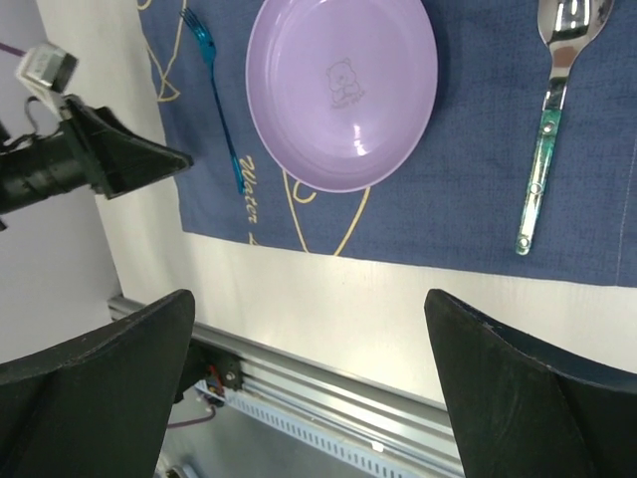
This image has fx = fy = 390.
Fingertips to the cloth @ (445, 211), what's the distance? Around 24.0 centimetres, I'd say.
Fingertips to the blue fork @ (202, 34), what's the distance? Around 40.9 centimetres, I'd say.
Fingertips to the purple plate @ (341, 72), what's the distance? Around 27.9 centimetres, I'd say.
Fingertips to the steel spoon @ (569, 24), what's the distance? Around 25.4 centimetres, I'd say.
